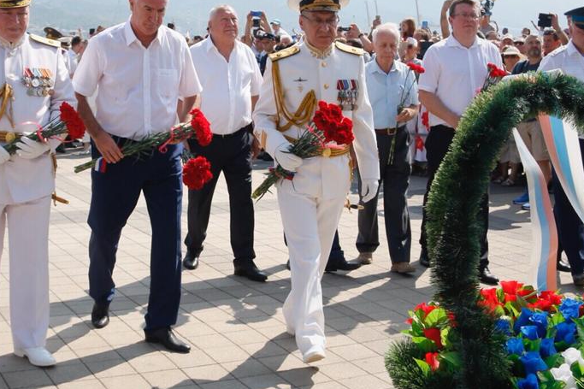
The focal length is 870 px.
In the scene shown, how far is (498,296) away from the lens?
130 inches

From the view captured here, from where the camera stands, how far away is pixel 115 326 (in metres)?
6.21

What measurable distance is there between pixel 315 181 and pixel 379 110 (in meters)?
2.76

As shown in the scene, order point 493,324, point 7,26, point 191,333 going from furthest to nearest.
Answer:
point 191,333 → point 7,26 → point 493,324

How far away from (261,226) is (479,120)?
7279mm

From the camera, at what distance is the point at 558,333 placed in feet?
9.94

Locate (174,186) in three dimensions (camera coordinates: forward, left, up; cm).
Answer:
(575, 78, 5)

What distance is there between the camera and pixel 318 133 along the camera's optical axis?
559 cm

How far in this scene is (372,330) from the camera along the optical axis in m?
6.35

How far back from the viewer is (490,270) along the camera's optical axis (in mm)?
8302

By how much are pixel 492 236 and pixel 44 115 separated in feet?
20.0

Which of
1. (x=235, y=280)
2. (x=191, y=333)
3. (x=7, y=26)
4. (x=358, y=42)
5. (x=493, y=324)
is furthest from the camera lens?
(x=358, y=42)

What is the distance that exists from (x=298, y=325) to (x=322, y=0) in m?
2.15

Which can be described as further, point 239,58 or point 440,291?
point 239,58

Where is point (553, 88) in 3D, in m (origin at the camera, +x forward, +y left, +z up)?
(3.08, -0.89, 0.36)

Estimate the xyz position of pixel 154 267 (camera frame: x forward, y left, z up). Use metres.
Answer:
(5.74, 0.92, -0.49)

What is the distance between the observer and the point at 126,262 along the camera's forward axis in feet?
26.9

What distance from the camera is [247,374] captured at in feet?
17.8

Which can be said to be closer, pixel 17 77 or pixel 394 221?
pixel 17 77

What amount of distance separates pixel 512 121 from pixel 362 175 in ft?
11.2

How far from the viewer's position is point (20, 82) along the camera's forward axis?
5227mm

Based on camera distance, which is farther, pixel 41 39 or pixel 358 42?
pixel 358 42

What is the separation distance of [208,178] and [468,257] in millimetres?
2889
